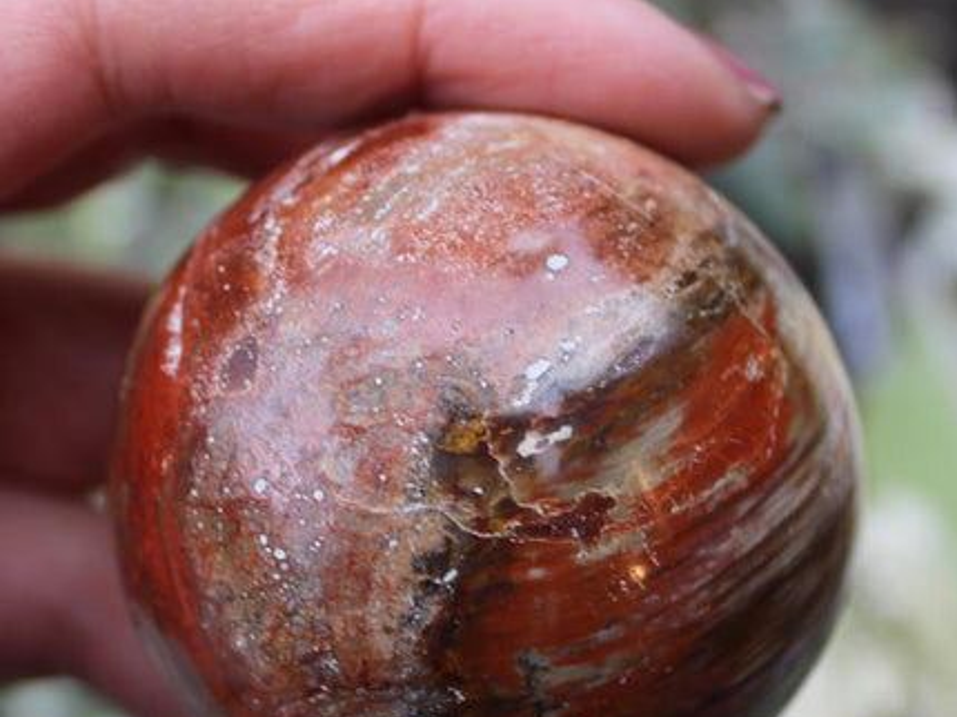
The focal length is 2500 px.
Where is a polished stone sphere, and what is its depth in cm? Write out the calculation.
Pixel: (486, 482)
Endpoints: (145, 321), (826, 635)
Size in pixels = sqrt((826 - 145)**2 + (635 - 321)**2) = 750 px
True size ~ 4.9 cm
Depth = focal length * true size / size in pixels = 2500 * 4.9 / 750 = 16.3 cm
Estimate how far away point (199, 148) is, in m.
0.220
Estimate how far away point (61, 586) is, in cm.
22.3
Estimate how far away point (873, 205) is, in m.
0.371
